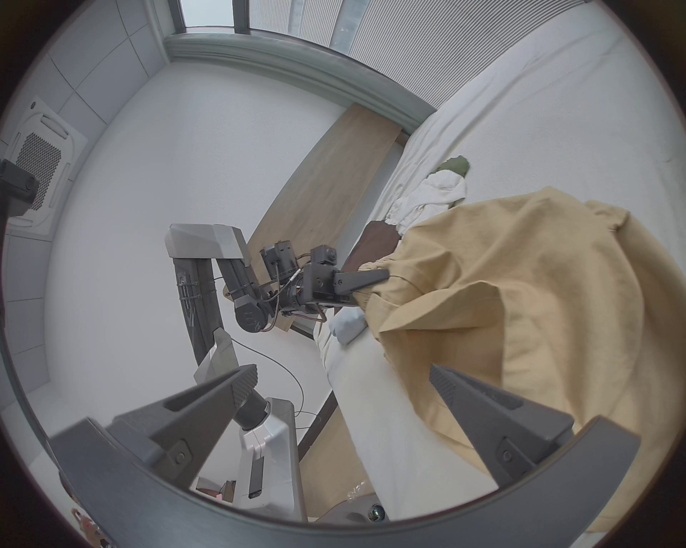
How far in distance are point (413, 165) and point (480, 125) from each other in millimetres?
378

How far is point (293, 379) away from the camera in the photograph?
967 mm

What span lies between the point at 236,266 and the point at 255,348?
2.676ft

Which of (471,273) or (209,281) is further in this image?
(209,281)

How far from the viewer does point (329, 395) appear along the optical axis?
1.00 m

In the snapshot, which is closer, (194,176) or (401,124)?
(194,176)

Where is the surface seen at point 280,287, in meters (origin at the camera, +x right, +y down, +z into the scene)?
(-0.101, 0.021, 0.293)

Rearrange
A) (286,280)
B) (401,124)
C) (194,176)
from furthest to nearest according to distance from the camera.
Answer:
1. (401,124)
2. (194,176)
3. (286,280)

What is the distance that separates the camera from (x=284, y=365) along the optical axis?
94.7 cm

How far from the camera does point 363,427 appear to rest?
25.2 cm

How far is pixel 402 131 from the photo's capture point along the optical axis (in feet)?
3.51

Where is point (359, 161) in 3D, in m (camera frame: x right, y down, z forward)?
(0.104, -0.664, 0.984)

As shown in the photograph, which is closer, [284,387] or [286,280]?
[286,280]

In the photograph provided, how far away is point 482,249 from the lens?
17.5 centimetres

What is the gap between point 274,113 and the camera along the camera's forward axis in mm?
947

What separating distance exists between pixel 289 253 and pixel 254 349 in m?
0.85

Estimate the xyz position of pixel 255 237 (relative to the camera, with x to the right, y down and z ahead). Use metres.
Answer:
(-0.435, -0.184, 0.871)

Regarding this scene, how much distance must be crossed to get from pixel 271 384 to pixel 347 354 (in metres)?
0.78

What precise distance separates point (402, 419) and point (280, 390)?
3.279ft

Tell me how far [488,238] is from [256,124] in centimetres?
138.8

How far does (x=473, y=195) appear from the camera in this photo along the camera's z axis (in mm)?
283

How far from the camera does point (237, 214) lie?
889 mm

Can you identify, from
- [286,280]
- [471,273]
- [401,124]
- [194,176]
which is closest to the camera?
[471,273]
